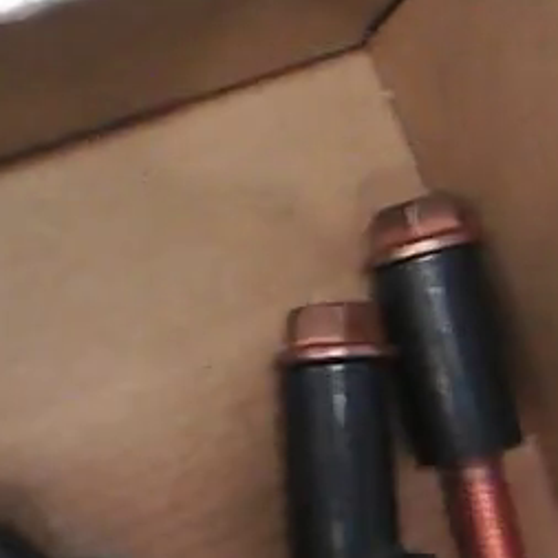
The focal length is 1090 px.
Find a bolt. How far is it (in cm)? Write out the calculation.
Pixel: (426, 256)
Opposite edges: (408, 430), (514, 408)
Size in pixels = sqrt((514 - 408)^2 + (430 - 408)^2) = 108 px
Real size ≈ 1.8 cm
Depth = focal length * real size / size in pixels = 1090 * 1.8 / 108 = 18.2 cm
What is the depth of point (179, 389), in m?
0.187
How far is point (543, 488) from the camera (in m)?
0.199
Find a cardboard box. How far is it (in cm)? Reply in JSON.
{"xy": [9, 250], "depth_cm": 18.4}
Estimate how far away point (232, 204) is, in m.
0.195
